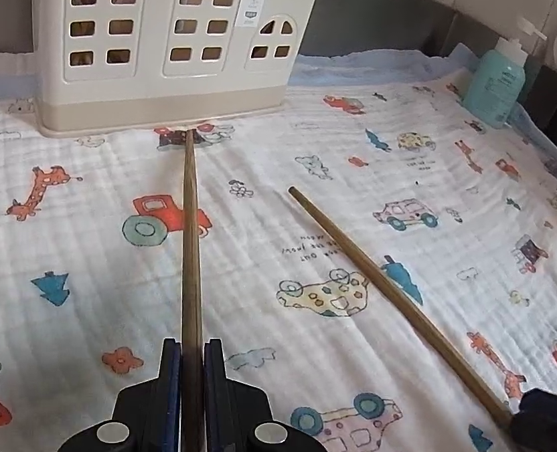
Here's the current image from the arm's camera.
[request] how far between the cream holder at (162, 36) and the surface at (464, 57)
Answer in centimetres.
[reply] around 53 cm
[request] From the camera, how far is the cream holder at (162, 36) in centimetres?
[reply] around 22 cm
[request] Of the surface at (110, 319) and the surface at (35, 194), which lies nearer to the camera?
[reply] the surface at (110, 319)
[request] quick q: the surface at (302, 252) under 9 cm from the cam?
[reply] no
[request] Now find how far the surface at (179, 150) is from the surface at (211, 406). Answer in centimetres.
[reply] around 19 cm
[request] How far is the surface at (110, 319) from the surface at (35, 194) in centimetres?
[reply] around 9 cm
[request] I want to know how far the surface at (492, 191) is from the surface at (302, 252). Answer in centimetres.
[reply] around 24 cm
